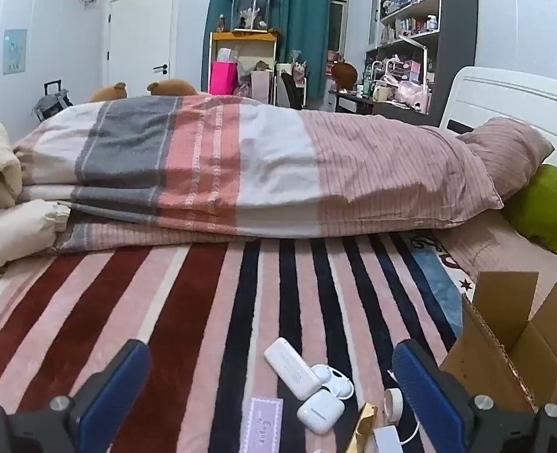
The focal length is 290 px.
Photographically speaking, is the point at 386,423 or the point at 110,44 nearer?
the point at 386,423

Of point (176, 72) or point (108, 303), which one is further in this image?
point (176, 72)

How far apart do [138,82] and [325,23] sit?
204.6 cm

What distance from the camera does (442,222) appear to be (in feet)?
1.890

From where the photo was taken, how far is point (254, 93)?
7.862ft

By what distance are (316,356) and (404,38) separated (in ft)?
5.828

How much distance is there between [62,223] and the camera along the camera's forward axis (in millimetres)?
458

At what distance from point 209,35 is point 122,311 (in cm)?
280.0

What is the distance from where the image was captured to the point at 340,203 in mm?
559

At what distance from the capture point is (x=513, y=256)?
0.480 meters

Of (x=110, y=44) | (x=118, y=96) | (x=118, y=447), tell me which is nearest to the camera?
(x=118, y=447)

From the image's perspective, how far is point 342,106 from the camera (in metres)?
2.021

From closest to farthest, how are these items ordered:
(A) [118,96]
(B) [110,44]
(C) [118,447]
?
(C) [118,447] < (A) [118,96] < (B) [110,44]

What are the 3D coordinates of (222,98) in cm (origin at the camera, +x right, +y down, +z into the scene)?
(-14.1, -33.1, 67.9)

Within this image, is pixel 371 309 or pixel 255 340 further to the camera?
pixel 371 309

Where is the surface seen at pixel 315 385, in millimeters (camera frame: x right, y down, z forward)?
(44, 181, 292)

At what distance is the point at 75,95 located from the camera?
2182 mm

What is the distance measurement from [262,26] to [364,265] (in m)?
2.580

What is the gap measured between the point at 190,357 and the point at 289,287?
0.676 feet

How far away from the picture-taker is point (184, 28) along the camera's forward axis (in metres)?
2.376

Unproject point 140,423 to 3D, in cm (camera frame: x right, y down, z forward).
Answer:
(-15.0, 20.9, 23.1)

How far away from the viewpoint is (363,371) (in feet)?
1.088

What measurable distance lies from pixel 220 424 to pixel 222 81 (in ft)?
8.598
